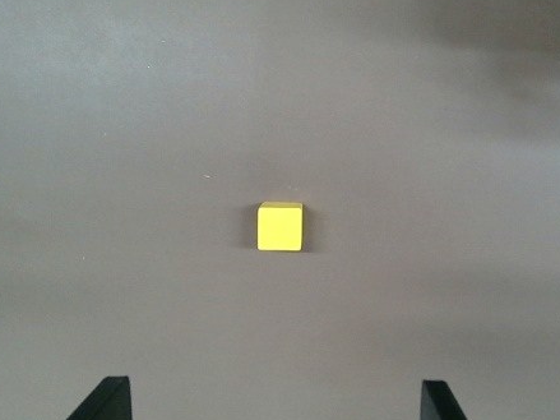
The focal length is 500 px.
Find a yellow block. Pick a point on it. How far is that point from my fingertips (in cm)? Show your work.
Where the fingertips would meet: at (280, 392), depth: about 16.4 cm
Yellow block: at (280, 226), depth: about 55.9 cm
Ahead = object depth - fingertip depth = 55.9 - 16.4 = 39.5 cm
Right of the fingertips: about -2.7 cm
Down from the fingertips: about -4.4 cm
Total distance = sqrt(ahead^2 + right^2 + down^2) = sqrt(39.5^2 + (-2.7)^2 + (-4.4)^2) = 39.8 cm
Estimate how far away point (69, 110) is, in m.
0.588
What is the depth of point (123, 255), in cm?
61.8
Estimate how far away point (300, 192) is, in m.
0.605
